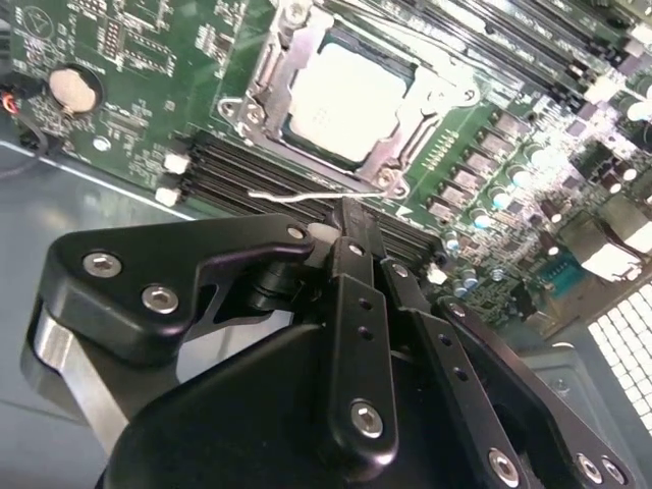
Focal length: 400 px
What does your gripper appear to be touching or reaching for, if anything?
My fingertips are at the thin metal lever beside the square processor socket.

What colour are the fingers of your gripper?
My gripper's fingers are black.

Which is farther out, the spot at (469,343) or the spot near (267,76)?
The spot near (267,76) is further.

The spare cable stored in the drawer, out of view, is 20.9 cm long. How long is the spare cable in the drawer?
The spare cable in the drawer is 20.9 cm long.

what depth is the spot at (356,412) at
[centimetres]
Depth: 6.3 cm.

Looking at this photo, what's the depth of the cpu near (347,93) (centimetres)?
17.5 cm or so.

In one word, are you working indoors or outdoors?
Indoors

